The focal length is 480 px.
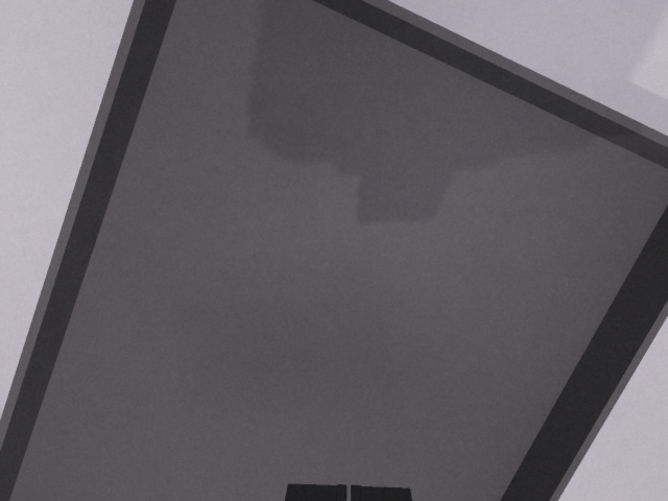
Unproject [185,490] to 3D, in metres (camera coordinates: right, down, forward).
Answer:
(-0.062, 0.100, 0.201)

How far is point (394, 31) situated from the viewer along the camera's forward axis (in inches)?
6.22

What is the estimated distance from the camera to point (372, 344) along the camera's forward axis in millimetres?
190

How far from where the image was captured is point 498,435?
20.1 centimetres

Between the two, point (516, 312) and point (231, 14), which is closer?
point (231, 14)

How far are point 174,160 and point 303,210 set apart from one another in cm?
4.9

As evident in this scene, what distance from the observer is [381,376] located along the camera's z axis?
193 millimetres

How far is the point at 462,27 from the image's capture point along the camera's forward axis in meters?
0.169

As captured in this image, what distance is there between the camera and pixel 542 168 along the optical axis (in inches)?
7.00

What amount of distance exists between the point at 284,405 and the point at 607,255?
14.1cm

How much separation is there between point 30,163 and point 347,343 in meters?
0.134

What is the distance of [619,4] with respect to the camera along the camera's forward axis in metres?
0.169

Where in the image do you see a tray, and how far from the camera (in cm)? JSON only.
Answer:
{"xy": [335, 267], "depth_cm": 18.3}

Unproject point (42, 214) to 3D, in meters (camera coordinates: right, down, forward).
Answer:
(-0.108, -0.013, 0.177)

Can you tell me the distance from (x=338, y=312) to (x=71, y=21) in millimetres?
139

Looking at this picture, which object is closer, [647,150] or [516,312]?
[647,150]

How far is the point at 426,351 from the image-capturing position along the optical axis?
192mm
